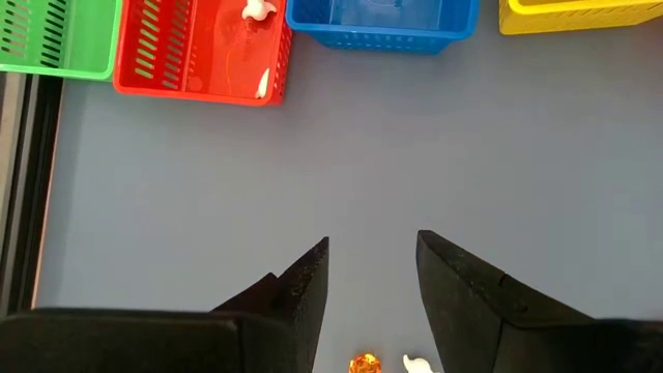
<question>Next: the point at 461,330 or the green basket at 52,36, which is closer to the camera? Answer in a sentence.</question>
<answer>Of the point at 461,330 and the green basket at 52,36, the one in front from the camera's view is the point at 461,330.</answer>
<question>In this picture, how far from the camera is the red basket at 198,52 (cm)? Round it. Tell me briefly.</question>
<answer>The depth of the red basket at 198,52 is 27 centimetres.</answer>
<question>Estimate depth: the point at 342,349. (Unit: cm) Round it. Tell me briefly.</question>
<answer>The depth at the point at 342,349 is 25 centimetres.</answer>
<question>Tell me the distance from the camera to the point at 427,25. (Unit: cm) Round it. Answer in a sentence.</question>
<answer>Seen from the camera, the point at 427,25 lies at a depth of 25 centimetres.</answer>
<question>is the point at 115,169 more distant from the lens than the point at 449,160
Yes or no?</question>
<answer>Yes.</answer>
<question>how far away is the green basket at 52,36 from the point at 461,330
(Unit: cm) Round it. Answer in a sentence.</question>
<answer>The point at 461,330 and the green basket at 52,36 are 37 centimetres apart.</answer>
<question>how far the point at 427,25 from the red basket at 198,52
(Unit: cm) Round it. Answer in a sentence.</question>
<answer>Between the point at 427,25 and the red basket at 198,52, the distance is 18 centimetres.</answer>
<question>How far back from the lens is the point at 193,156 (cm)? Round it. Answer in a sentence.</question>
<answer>The distance between the lens and the point at 193,156 is 27 centimetres.</answer>
